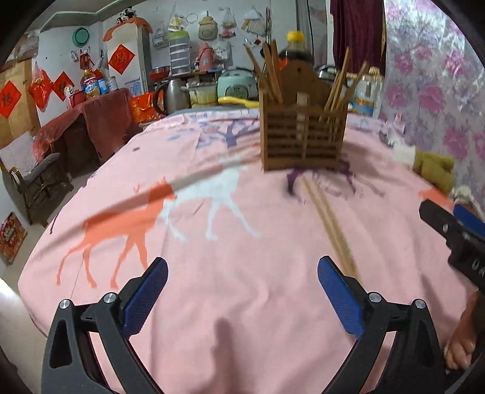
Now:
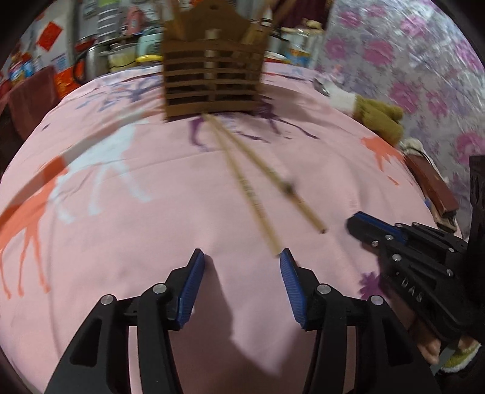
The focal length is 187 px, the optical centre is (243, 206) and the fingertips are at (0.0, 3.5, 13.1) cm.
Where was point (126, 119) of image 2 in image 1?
[227, 163]
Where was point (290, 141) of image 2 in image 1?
[363, 197]
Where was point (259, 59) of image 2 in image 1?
[340, 123]
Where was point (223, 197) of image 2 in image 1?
[316, 241]
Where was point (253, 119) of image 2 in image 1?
[335, 177]
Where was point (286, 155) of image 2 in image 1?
[360, 210]
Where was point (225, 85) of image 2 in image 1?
[313, 145]
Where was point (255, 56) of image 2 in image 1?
[337, 120]
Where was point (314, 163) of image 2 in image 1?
[381, 217]
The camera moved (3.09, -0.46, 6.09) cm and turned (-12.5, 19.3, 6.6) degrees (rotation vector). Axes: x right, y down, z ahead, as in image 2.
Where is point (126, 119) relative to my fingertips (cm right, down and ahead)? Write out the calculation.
Match in image 1: (227, 163)
Lens distortion: too large to triangulate
Depth by eye: about 21.8 cm
Right of the camera: about -17.6 cm
Down from the camera: about -13.1 cm
Offset = (right, down, depth) - fingertips = (-17.6, -13.1, 21.8) - (0.0, 3.5, 13.1) = (-17.6, -16.6, 8.7) cm
Between the fingers? no
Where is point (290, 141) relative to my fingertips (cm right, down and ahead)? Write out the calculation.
Match in image 1: (363, 197)
Lens distortion: too large to triangulate
Depth by eye: about 23.1 cm
Right of the camera: about 6.2 cm
Down from the camera: about -8.6 cm
Offset = (right, down, depth) - fingertips = (6.2, -8.6, 23.1) - (0.0, 3.5, 13.1) = (6.2, -12.1, 10.0) cm
Between the fingers? no
